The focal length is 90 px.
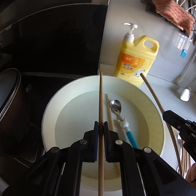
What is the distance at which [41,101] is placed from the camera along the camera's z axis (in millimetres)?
229

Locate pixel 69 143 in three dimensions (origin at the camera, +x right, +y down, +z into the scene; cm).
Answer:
(-6.9, 10.6, 19.0)

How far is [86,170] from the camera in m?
0.155

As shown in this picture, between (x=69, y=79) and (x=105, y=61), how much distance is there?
17.9cm

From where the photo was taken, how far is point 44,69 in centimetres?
35.4

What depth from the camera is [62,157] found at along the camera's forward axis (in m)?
0.064

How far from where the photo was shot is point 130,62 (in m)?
0.292

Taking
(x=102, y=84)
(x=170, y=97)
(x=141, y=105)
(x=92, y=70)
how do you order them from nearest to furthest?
1. (x=102, y=84)
2. (x=141, y=105)
3. (x=92, y=70)
4. (x=170, y=97)

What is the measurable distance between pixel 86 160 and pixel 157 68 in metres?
0.483

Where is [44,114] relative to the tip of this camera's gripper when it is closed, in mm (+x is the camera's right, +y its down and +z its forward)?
(-116, -4, 39)

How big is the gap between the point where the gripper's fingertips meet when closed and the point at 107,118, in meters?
0.120

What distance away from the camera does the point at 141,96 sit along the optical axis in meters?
0.259

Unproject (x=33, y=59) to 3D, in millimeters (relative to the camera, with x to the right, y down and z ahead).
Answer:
(-290, -173, 318)

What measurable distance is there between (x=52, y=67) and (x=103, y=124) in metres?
0.350

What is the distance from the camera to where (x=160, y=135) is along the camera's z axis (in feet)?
0.589

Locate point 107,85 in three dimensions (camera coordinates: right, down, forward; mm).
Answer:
(30, -39, 291)

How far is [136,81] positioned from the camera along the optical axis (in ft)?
1.176

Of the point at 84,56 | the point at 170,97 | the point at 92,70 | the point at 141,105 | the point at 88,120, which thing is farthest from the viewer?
the point at 170,97

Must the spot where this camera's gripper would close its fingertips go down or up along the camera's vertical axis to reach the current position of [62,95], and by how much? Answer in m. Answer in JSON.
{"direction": "up", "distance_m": 0.046}

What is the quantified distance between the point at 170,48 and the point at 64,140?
0.532m

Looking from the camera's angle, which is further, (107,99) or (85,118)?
(107,99)

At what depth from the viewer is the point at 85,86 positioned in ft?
0.909

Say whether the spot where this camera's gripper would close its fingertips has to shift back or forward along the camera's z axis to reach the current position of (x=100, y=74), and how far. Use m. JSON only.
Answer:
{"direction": "forward", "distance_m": 0.065}

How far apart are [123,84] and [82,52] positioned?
7.00 inches

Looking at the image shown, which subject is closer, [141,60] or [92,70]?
[141,60]

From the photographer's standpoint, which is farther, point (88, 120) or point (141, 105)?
point (141, 105)
